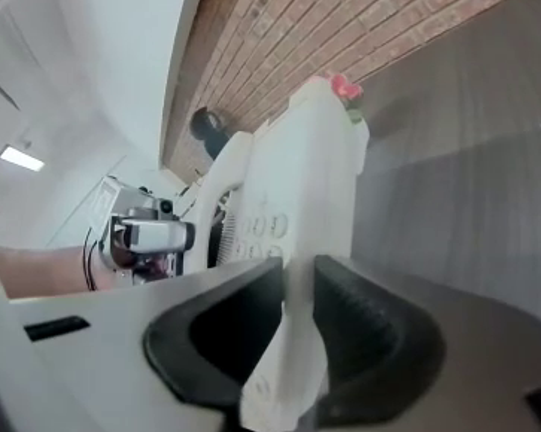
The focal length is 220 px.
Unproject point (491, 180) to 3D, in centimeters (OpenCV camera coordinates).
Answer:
(21.9, -2.0, 16.4)

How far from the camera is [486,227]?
15.5 centimetres

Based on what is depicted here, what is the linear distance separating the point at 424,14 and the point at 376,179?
49.5 cm

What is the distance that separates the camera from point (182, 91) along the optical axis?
1410 mm

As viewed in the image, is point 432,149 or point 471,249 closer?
point 471,249

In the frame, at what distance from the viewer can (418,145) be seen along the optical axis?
276 mm

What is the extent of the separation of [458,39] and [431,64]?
9.7 cm

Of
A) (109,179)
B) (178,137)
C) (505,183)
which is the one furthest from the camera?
(178,137)

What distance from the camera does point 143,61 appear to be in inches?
42.39

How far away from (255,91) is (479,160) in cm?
103.5

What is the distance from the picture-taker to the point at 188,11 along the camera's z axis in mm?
631

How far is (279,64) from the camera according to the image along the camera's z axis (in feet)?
2.511

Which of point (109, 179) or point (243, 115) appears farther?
point (243, 115)

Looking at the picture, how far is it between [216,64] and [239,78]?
15.2cm

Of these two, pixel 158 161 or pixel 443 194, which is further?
pixel 158 161

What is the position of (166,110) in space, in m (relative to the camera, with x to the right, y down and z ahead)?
(-0.879, -0.807, 1.633)

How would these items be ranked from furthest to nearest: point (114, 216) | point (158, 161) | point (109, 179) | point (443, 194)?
point (158, 161), point (109, 179), point (114, 216), point (443, 194)

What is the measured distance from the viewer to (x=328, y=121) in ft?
0.432

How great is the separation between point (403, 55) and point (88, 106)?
4.874 metres

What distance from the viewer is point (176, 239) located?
19.4cm

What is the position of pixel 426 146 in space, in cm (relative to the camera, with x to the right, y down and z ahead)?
(21.8, -8.6, 25.9)

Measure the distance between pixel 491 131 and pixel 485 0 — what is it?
44.2 cm

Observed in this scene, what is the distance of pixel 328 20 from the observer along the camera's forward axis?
0.495 metres
